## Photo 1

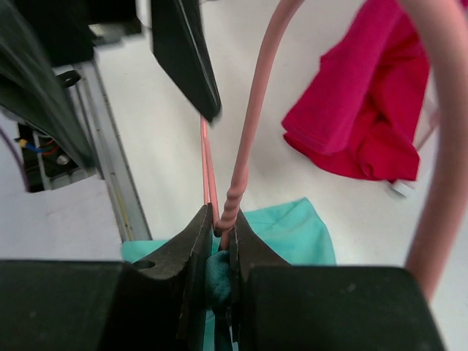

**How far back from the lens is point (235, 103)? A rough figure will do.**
Depth: 53 cm.

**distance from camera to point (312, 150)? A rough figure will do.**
About 48 cm from the camera.

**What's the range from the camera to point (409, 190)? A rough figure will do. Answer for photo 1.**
43 cm.

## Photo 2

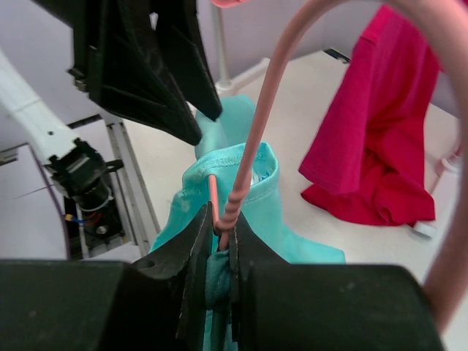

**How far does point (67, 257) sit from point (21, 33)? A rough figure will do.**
About 48 cm, straight-line.

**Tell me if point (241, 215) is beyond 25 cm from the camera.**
No.

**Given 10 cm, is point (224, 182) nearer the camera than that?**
No.

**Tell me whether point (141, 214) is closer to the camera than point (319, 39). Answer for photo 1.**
Yes.

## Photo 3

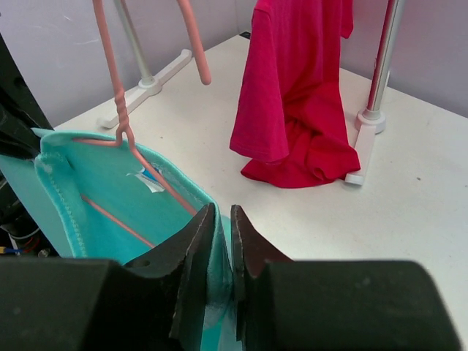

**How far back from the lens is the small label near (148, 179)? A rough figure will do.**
It's 19 cm away.

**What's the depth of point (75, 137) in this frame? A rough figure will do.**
It's roughly 20 cm from the lens.

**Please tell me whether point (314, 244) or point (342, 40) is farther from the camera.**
point (342, 40)

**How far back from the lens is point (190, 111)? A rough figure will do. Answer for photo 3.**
Around 71 cm.

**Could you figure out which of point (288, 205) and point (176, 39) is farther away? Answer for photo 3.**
It would be point (176, 39).

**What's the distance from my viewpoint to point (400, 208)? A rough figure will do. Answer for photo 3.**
I'd say 48 cm.

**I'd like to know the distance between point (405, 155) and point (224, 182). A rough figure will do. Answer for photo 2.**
50 cm

